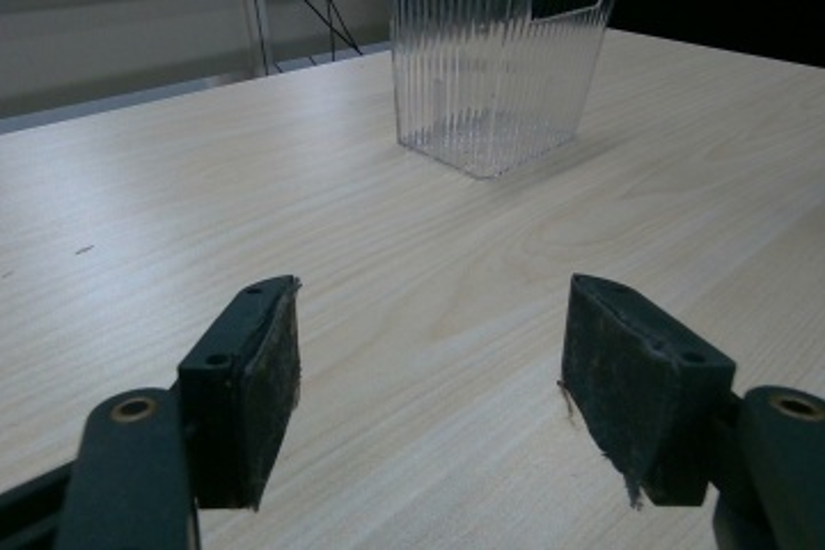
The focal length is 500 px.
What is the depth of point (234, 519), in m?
0.14
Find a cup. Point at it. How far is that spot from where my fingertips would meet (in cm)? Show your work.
Where the fingertips would meet: at (436, 308), depth ≈ 11.4 cm
Cup: at (493, 79), depth ≈ 25.2 cm
Forward = object depth − fingertip depth = 25.2 − 11.4 = 13.8 cm
Right of the fingertips ≈ 4.1 cm
Down from the fingertips ≈ -10.7 cm
Straight-line distance = √(forward² + right² + down²) = √(13.8² + 4.1² + (-10.7)²) = 17.9 cm
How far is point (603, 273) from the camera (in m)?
0.22
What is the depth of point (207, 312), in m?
0.21
